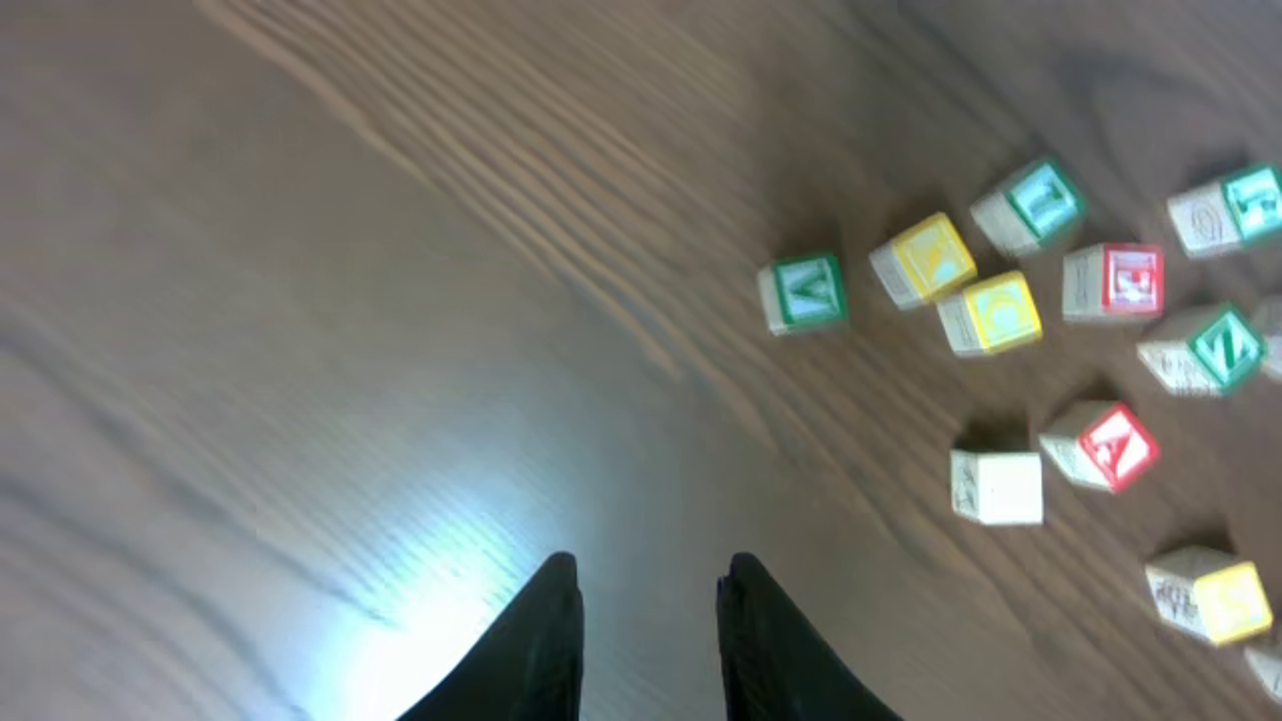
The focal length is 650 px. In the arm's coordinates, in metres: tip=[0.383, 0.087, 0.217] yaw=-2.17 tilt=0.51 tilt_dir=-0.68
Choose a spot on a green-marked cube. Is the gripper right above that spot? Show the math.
Green-marked cube: pixel (804, 289)
Going straight down, the gripper lands at: (622, 454)
Error right in the picture ≈ 0.082 m
Error up in the picture ≈ 0.077 m
Picture right, in the arm's axes = (cos(yaw), sin(yaw)) = (cos(-2.17), sin(-2.17)) = (-0.564, -0.826)
Picture up, in the arm's axes = (-sin(yaw), cos(yaw)) = (0.826, -0.564)
Move = error right × picture right + error up × picture up = 0.082 × (-0.564, -0.826) + 0.077 × (0.826, -0.564) = (0.017, -0.111) m
New position = tip + move = (0.383, 0.087) + (0.017, -0.111) = (0.400, -0.024) m
Length of the move = √(0.017² + (-0.111)²) = 0.112 m
Lined up (within 0.02 m)? 0.112 ≥ 0.02, so no
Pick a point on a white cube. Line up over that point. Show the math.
White cube: pixel (994, 477)
Going straight down, the gripper lands at: (622, 454)
Error right in the picture ≈ 0.169 m
Error up in the picture ≈ -0.008 m
Picture right, in the arm's axes = (cos(yaw), sin(yaw)) = (cos(-2.17), sin(-2.17)) = (-0.564, -0.826)
Picture up, in the arm's axes = (-sin(yaw), cos(yaw)) = (0.826, -0.564)
Move = error right × picture right + error up × picture up = 0.169 × (-0.564, -0.826) + (-0.008) × (0.826, -0.564) = (-0.102, -0.135) m
New position = tip + move = (0.383, 0.087) + (-0.102, -0.135) = (0.281, -0.048) m
Length of the move = √((-0.102)² + (-0.135)²) = 0.169 m
Lined up to begin with (within 0.02 m)? 0.169 ≥ 0.02, so no
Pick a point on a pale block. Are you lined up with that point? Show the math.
Pale block: pixel (1030, 211)
Going straight down, the gripper lands at: (622, 454)
Error right in the picture ≈ 0.188 m
Error up in the picture ≈ 0.115 m
Picture right, in the arm's axes = (cos(yaw), sin(yaw)) = (cos(-2.17), sin(-2.17)) = (-0.564, -0.826)
Picture up, in the arm's axes = (-sin(yaw), cos(yaw)) = (0.826, -0.564)
Move = error right × picture right + error up × picture up = 0.188 × (-0.564, -0.826) + 0.115 × (0.826, -0.564) = (-0.011, -0.220) m
New position = tip + move = (0.383, 0.087) + (-0.011, -0.220) = (0.372, -0.133) m
Length of the move = √((-0.011)² + (-0.220)²) = 0.220 m
Lined up (within 0.02 m)? 0.220 ≥ 0.02, so no
